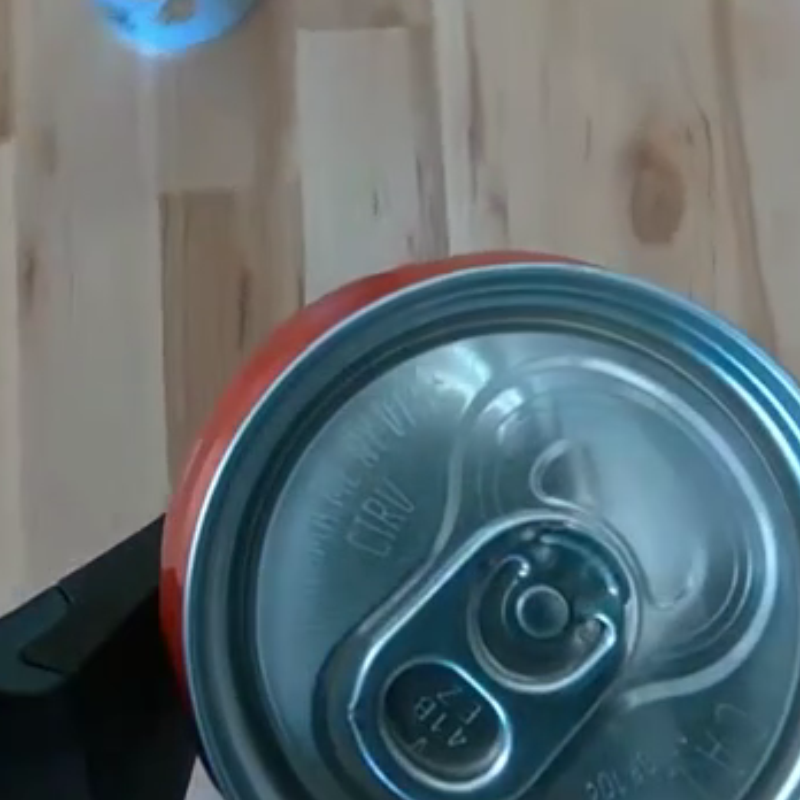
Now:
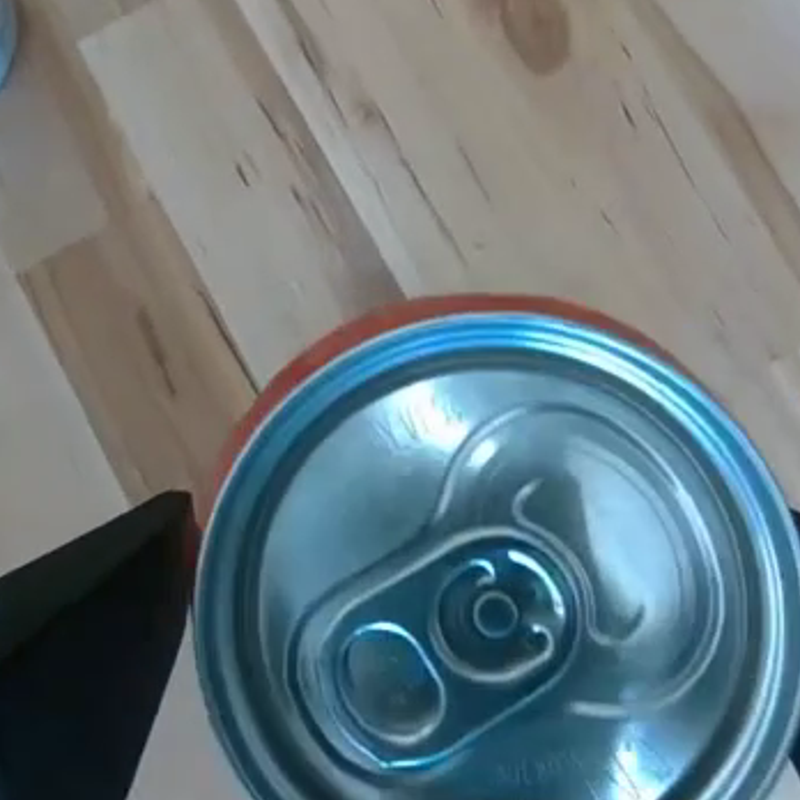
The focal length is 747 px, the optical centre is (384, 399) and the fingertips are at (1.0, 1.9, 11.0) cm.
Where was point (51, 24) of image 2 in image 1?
[280, 7]
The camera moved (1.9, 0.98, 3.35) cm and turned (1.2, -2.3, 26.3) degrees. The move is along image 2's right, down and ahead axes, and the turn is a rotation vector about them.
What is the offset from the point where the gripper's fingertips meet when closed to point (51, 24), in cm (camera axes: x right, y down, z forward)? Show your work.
Same point in image 1: (280, 7)
Lens distortion: small
Corrected for the turn = (280, 7) rotated by (-1.2, 2.3, -26.3) degrees = (154, 108)
Disparity in x = 154 - 51 = 103 px
Pixels from centre = 154 - 384 = -230 px
Depth = (focal length * move right - pixels from centre * move ahead) / disparity = (747 * 1.9 - (-230) * 3.35) / 103 = (1419.3 - (-770.5)) / 103 = 2189.8 / 103 = 21.3 cm
Right of the camera = (x - centre x) * depth / focal length = (51 - 384) * 21.3 / 747 = -9.5 cm
Down from the camera = (y - centre y) * depth / focal length = (24 - 399) * 21.3 / 747 = -10.7 cm
Offset = (right, down, depth) - fingertips = (-9.5, -10.7, 21.3) - (1.0, 1.9, 11.0) = (-10.5, -12.6, 10.3) cm
Would closing now pinch that exact spot? no
